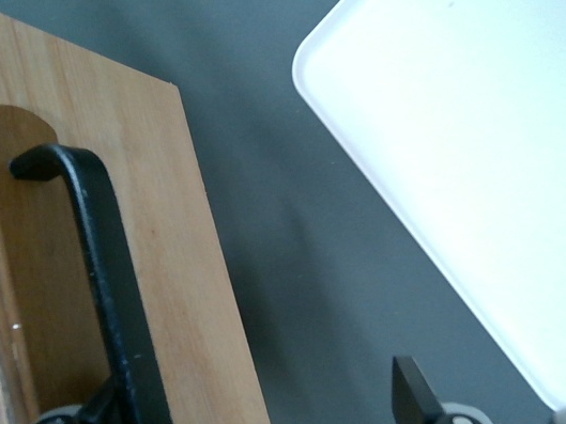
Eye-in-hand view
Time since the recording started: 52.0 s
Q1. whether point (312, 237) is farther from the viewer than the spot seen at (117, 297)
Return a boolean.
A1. True

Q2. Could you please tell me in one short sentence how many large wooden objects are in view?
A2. There is one large wooden object in view.

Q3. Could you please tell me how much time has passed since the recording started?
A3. 52.0 s

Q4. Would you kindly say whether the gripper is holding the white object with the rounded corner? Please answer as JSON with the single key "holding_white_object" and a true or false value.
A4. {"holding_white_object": false}

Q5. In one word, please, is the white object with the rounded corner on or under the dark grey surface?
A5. On

